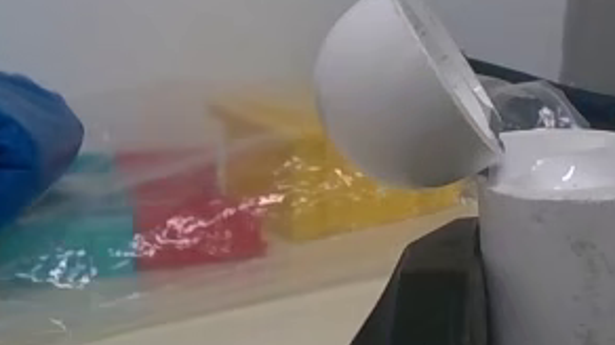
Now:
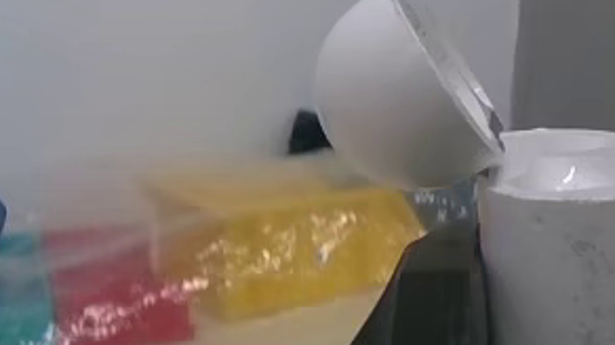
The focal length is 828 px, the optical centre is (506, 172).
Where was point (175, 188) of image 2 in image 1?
[244, 109]
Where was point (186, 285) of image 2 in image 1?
[262, 199]
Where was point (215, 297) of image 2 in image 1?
[289, 213]
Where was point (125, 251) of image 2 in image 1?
[198, 168]
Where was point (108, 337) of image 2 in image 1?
[190, 247]
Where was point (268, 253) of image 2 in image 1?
[340, 171]
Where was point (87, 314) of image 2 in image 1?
[170, 225]
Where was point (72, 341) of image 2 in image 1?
[157, 250]
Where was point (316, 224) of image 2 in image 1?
hidden
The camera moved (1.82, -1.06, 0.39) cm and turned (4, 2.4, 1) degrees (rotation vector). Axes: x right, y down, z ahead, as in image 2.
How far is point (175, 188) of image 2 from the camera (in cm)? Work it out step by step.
Same point in image 1: (244, 109)
Lens distortion: small
Without the rotation = (244, 109) rotated by (-4, -2.4, -1) degrees = (205, 171)
Disparity in x = 205 − 175 = 30 px
Pixels from centre = 205 − 506 = -301 px
Depth = (focal length × move right − pixels from centre × move ahead) ÷ disparity = (828 × 1.82 − (-301) × 0.39) ÷ 30 = (1506.96 − (-117.39)) ÷ 30 = 1624.35 ÷ 30 = 54.1 cm
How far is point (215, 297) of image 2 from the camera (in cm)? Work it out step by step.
Same point in image 1: (289, 213)
Lens distortion: small
Without the rotation = (289, 213) rotated by (-4, -2.4, -1) degrees = (251, 276)
Disparity in x = 251 − 215 = 36 px
Pixels from centre = 251 − 506 = -255 px
Depth = (focal length × move right − pixels from centre × move ahead) ÷ disparity = (828 × 1.82 − (-255) × 0.39) ÷ 36 = (1506.96 − (-99.45)) ÷ 36 = 1606.41 ÷ 36 = 44.6 cm
